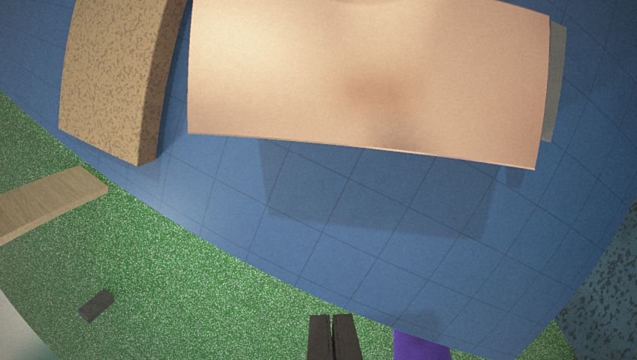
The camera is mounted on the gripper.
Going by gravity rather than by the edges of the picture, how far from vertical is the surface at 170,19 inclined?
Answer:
approx. 0°
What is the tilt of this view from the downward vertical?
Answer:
approx. 19°
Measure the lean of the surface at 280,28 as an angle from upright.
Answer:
approx. 90°
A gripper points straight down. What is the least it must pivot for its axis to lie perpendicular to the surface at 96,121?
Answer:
approx. 0°
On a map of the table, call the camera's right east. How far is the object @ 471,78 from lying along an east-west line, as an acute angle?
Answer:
approx. 4°
